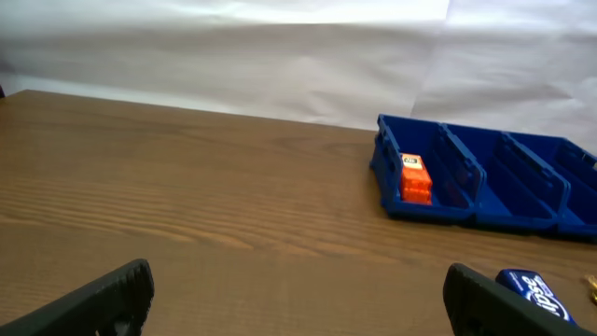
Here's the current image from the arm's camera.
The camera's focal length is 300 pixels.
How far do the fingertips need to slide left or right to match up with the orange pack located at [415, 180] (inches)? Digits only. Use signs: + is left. -5.6
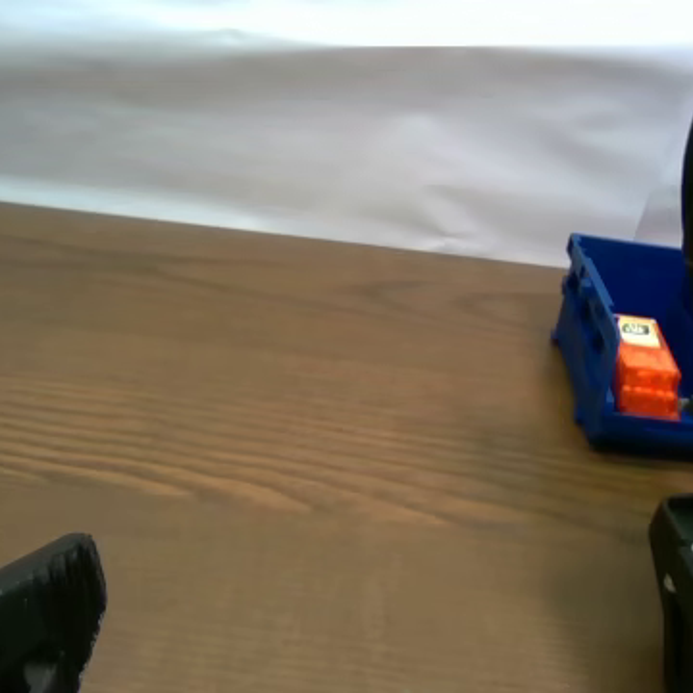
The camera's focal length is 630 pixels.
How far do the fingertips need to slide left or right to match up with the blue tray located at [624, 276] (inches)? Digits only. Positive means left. -6.1
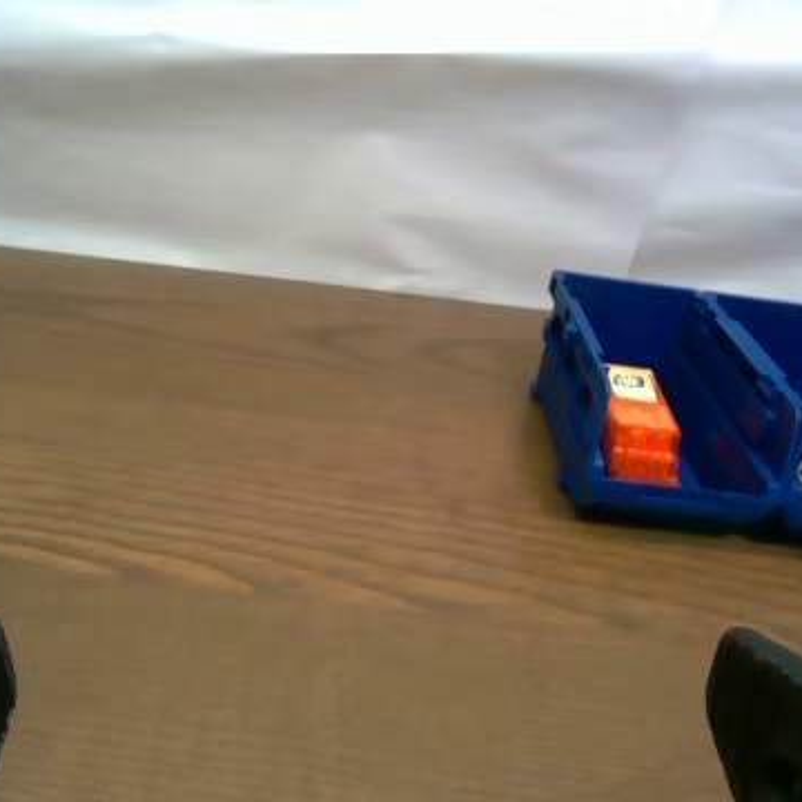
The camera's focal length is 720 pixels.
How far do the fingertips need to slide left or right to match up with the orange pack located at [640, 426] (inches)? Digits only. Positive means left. -5.6
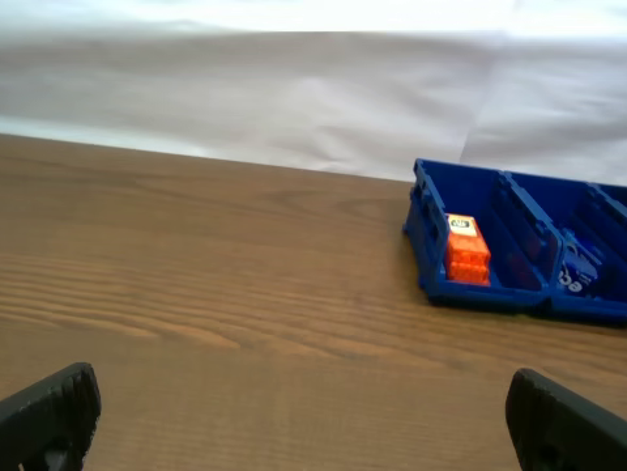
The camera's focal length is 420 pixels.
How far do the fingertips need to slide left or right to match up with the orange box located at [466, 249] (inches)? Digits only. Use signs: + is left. -5.6
